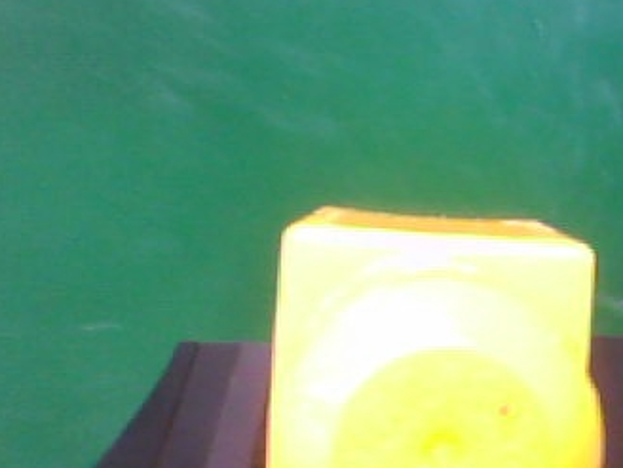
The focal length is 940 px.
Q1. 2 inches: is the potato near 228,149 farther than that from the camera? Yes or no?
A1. I can't spot any potato.

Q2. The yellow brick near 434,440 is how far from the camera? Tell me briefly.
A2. Somewhere near 3.5 inches.

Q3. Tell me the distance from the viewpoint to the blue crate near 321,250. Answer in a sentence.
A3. I don't see a blue crate.

